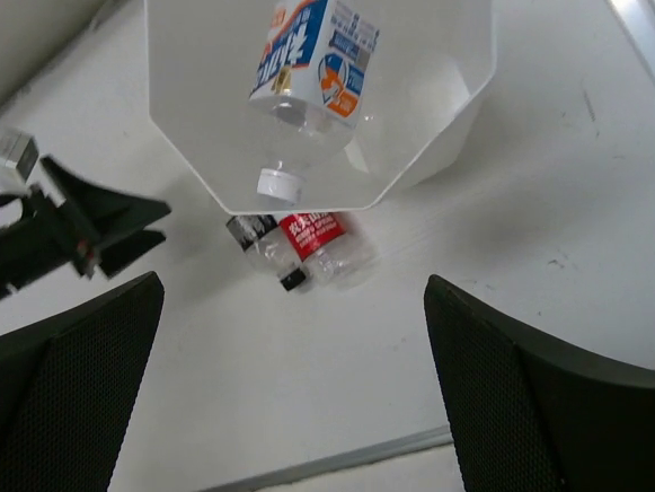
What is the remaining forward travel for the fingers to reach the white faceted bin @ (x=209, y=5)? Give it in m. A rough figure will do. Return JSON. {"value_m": 0.22}
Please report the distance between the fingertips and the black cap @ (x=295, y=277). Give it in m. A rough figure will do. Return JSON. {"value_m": 0.39}
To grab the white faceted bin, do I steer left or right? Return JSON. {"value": "left"}
